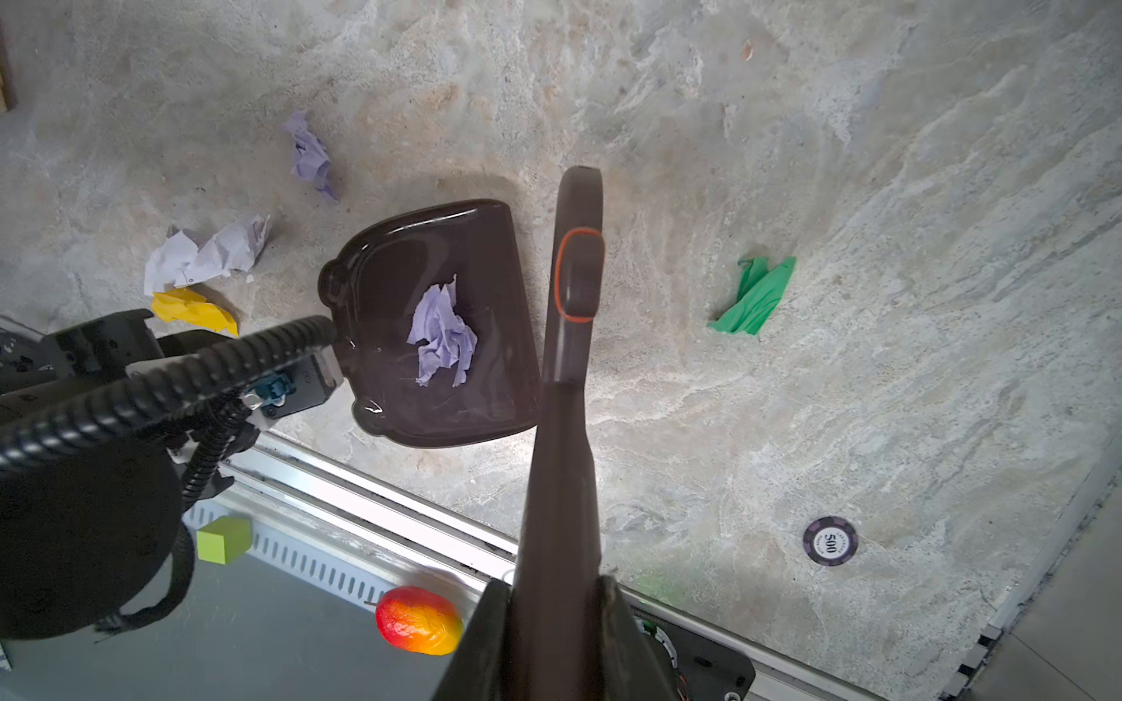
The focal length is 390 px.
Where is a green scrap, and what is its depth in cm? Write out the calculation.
Position in the image: (755, 297)
Endpoints: (737, 285), (777, 305)
Apparent size = √((777 - 737)² + (305 - 285)²) = 45 px
True size ≈ 3.1 cm
Distance = focal length · true size / apparent size = 390 · 3.1 / 45 = 26.9 cm
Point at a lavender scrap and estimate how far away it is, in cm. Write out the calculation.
Position in the image: (310, 155)
Endpoints: (298, 111), (318, 191)
Apparent size = √((318 - 298)² + (191 - 111)²) = 82 px
True size ≈ 6.6 cm
Distance = focal length · true size / apparent size = 390 · 6.6 / 82 = 31.4 cm
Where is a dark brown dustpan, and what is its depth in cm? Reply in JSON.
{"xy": [423, 225], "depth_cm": 31.0}
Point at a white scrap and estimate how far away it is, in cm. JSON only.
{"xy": [207, 254], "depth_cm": 34.7}
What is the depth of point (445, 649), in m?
0.349
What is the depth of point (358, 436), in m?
0.376
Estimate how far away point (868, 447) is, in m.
0.308
